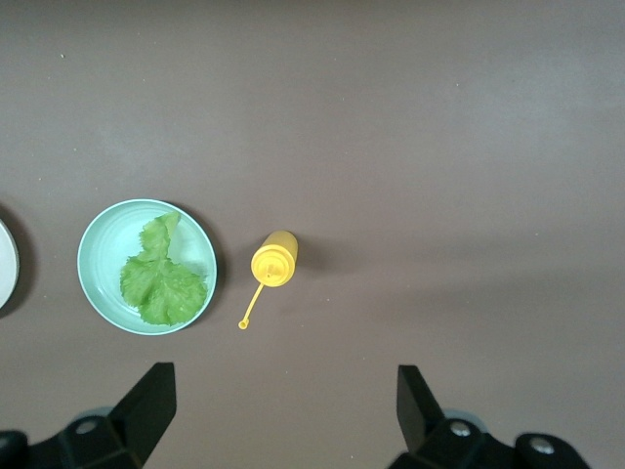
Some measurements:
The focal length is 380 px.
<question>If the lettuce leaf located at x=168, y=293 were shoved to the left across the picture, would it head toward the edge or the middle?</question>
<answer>the edge</answer>
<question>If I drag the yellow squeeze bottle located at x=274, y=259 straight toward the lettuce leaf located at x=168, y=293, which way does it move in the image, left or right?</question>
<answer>left</answer>
